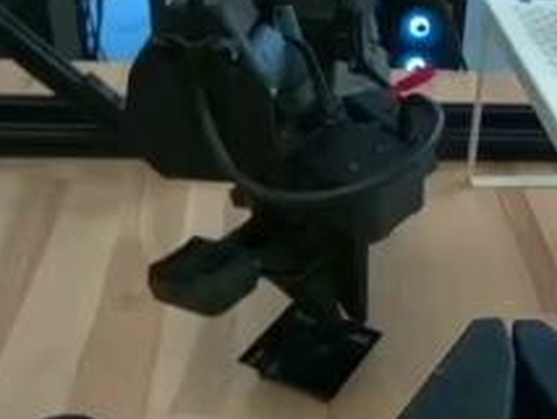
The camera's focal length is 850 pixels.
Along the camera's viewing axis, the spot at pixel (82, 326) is 54.4 cm out.
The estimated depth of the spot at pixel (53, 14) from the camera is 180.9 cm.
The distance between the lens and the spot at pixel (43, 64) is 67.7 cm.
